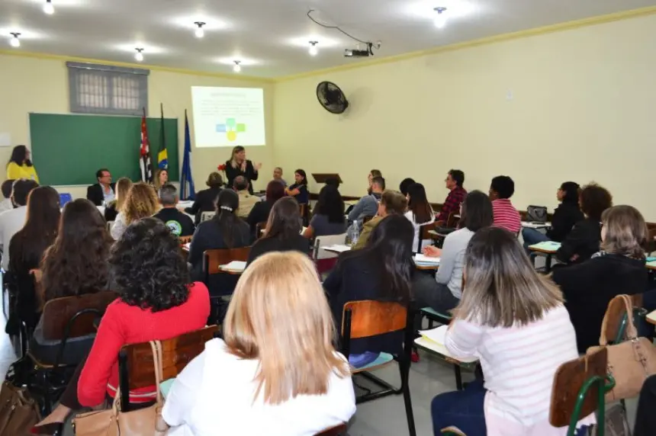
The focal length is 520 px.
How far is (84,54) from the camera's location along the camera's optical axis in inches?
329

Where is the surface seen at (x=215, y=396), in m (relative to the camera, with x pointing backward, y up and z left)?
(-1.29, -0.44, 0.28)

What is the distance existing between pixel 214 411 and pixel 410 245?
75.7 inches

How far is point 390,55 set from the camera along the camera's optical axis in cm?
831

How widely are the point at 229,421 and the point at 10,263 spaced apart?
271 centimetres

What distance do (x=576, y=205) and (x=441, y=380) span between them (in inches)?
113

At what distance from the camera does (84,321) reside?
256 centimetres

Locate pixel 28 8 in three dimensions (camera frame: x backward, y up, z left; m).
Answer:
(-5.71, 2.29, 3.26)

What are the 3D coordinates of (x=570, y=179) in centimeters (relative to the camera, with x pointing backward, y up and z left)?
(-647, 48, -300)

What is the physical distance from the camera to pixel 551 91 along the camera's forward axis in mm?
6551

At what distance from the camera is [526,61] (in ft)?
22.2

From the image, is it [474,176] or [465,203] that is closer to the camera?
[465,203]

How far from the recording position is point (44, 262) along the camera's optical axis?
2.74 meters

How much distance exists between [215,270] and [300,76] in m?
7.28

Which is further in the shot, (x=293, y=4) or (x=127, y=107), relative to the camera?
(x=127, y=107)

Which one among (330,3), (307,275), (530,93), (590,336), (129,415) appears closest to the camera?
(307,275)

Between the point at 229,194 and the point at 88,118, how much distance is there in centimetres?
596

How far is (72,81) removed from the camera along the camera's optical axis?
8.62 meters

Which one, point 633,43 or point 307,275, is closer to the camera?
point 307,275

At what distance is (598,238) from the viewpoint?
4.14m

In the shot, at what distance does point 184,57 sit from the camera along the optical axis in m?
8.59

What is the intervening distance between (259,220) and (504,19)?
12.1 feet

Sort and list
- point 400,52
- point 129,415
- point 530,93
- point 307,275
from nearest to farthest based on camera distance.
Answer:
point 307,275, point 129,415, point 530,93, point 400,52
